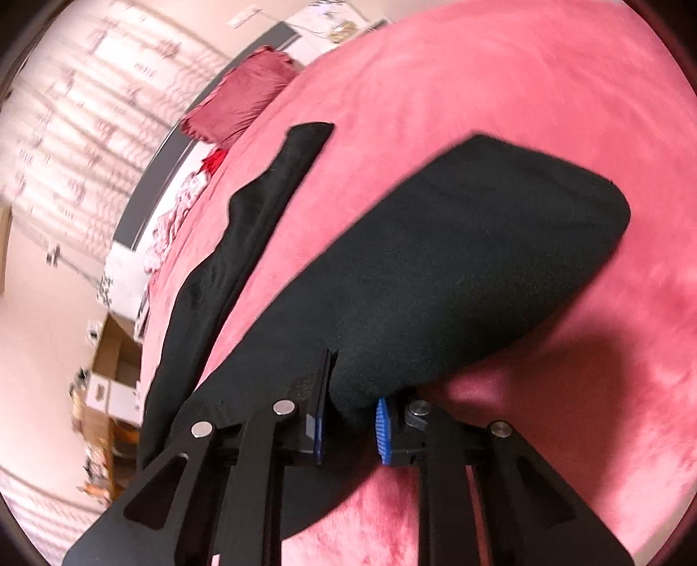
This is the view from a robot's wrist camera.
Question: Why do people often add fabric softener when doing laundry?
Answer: To make clothes softer and reduce static

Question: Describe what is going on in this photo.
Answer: A black two-fingered gripper is holding a long piece of black fabric over a bed with a pink plush cover. The view is tilted, with a pillow near the far end of the bed. Patterned curtains, a pale wall and some shelving or boxes with small items are in the background.

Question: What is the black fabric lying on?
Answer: The pink bed cover

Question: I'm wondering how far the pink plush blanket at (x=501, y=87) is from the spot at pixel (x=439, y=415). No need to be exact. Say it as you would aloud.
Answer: Twenty-eight centimetres

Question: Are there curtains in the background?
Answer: Yes, patterned ones

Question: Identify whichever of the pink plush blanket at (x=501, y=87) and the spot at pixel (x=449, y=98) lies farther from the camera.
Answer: The spot at pixel (x=449, y=98)

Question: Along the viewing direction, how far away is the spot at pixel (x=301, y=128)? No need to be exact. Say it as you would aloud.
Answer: Thirty-seven centimetres

